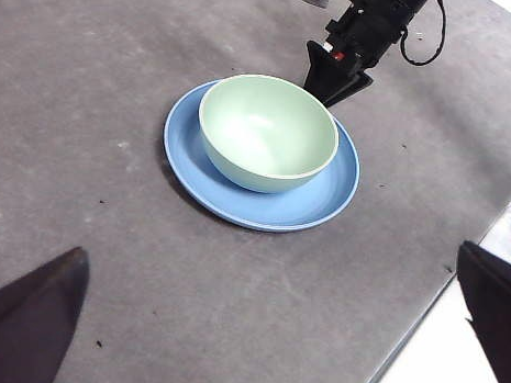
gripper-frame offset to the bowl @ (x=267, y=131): 1.0 cm to the left / 11.0 cm down / 40.4 cm forward
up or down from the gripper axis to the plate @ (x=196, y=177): down
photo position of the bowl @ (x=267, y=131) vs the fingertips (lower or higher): higher
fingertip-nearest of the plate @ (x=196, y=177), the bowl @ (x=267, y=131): the plate
